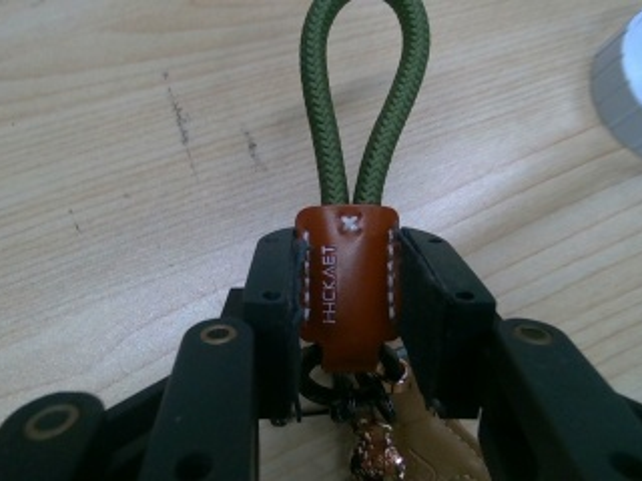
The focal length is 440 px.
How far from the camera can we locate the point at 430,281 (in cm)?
8.1

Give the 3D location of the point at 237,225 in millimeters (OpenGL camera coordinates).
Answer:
(-27, 5, -141)

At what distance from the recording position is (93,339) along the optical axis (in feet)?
0.43

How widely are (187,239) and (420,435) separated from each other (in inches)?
3.66

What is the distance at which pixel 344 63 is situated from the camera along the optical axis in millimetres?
156

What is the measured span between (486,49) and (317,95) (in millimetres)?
97

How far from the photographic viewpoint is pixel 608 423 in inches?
2.14

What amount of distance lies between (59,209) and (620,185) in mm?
188

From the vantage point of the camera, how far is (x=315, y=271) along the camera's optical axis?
0.308ft

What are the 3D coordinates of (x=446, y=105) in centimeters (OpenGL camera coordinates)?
(4.4, 4.8, -15.4)

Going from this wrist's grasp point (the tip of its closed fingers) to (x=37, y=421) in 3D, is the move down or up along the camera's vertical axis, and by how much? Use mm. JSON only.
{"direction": "down", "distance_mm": 17}

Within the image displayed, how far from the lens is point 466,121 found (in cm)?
15.3

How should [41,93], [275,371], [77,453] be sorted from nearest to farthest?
[77,453], [275,371], [41,93]

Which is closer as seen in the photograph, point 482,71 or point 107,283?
point 107,283

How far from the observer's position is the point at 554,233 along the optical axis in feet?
0.48

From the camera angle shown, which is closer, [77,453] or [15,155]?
[77,453]

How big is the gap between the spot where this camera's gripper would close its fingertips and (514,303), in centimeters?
6.3

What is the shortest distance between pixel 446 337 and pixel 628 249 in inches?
4.20

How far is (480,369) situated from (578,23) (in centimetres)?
15.2

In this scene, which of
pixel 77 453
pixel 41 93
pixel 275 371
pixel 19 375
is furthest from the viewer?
pixel 41 93

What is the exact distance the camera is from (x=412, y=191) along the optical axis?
0.15 m

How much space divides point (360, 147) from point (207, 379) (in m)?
0.11

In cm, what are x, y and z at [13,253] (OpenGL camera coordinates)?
(-9.9, -0.4, -13.5)

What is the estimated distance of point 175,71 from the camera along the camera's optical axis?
0.15 m

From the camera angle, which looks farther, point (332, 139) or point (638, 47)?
point (638, 47)

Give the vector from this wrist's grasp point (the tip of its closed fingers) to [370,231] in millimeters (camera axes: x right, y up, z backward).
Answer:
(5, 9, 20)

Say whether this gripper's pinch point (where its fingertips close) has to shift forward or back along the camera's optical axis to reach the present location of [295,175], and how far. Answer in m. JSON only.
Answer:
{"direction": "forward", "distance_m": 0.032}
